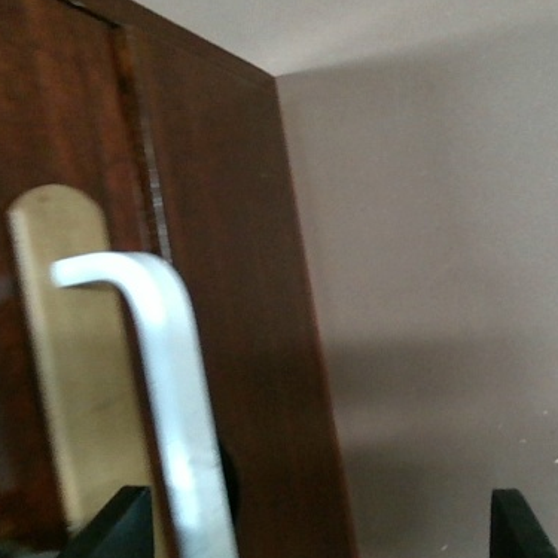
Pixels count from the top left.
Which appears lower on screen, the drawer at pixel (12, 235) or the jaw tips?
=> The jaw tips
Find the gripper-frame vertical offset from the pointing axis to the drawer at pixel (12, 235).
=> Up 80 millimetres
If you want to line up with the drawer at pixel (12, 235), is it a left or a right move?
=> Left
